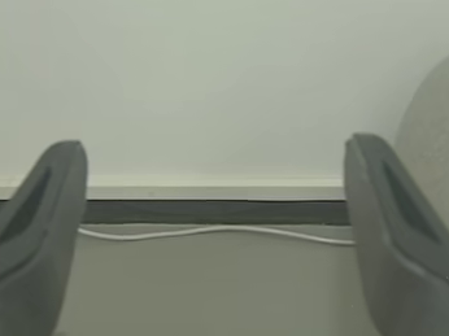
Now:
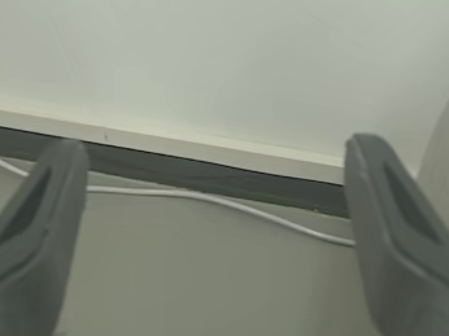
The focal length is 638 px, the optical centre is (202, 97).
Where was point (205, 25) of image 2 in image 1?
[220, 96]
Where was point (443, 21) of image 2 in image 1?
[390, 68]
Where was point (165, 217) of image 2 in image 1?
[209, 248]
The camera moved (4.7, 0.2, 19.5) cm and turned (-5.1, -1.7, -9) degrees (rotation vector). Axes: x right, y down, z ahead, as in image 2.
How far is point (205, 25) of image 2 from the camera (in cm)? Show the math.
Same point in image 1: (220, 96)
Lens distortion: small
Corrected for the turn = (220, 96) rotated by (5.1, 1.7, 9) degrees = (243, 44)
Shift in x = 243 − 205 = 38 px
Pixels from centre = 243 − 202 = 41 px
Depth = (focal length × move right − pixels from centre × move ahead) ÷ shift = (638 × 4.7 − 41 × 19.5) ÷ 38 = (2998.6 − 799.5) ÷ 38 = 2199.1 ÷ 38 = 57.9 cm
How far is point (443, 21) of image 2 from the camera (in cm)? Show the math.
Same point in image 1: (390, 68)
Lens distortion: small
Corrected for the turn = (390, 68) rotated by (5.1, 1.7, 9) degrees = (419, 42)
Shift in x = 419 − 443 = -24 px
Pixels from centre = 419 − 202 = 217 px
Depth = (focal length × move right − pixels from centre × move ahead) ÷ shift = (638 × 4.7 − 217 × 19.5) ÷ (-24) = (2998.6 − 4231.5) ÷ (-24) = -1232.9 ÷ (-24) = 51.4 cm
